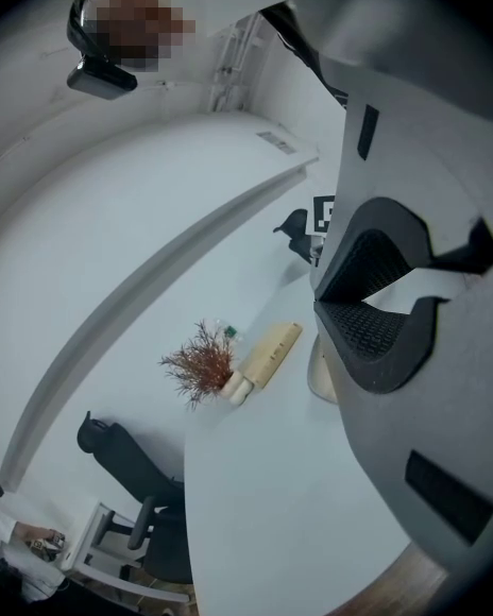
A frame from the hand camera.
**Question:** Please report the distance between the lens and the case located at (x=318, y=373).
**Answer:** 9.8in.

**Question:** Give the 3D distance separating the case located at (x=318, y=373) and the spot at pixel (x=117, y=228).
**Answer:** 48.4in.

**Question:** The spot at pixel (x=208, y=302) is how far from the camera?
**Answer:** 40.3in.

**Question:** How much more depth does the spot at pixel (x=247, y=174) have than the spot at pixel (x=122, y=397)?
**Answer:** 19.9in.

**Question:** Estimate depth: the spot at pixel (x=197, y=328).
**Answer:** 38.0in.

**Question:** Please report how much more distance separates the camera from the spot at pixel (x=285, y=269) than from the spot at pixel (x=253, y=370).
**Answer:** 32.3in.

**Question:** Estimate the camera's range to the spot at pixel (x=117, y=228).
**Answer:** 30.3in.

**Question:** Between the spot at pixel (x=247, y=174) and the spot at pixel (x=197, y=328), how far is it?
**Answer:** 55.8in.

